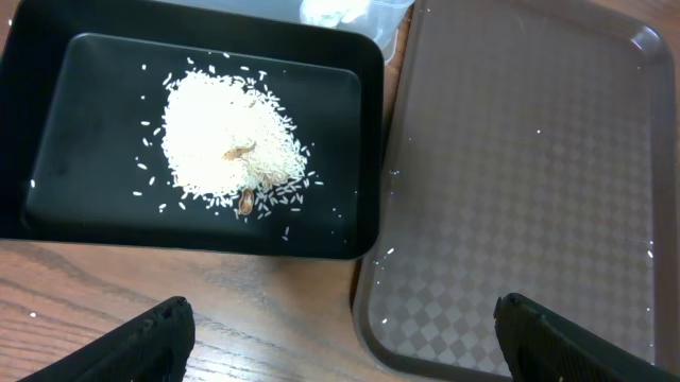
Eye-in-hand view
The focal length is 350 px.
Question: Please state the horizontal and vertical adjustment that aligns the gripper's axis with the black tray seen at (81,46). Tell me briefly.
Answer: Go 0.22 metres left and 0.06 metres up.

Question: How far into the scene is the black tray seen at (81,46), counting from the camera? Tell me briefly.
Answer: Its depth is about 0.28 metres.

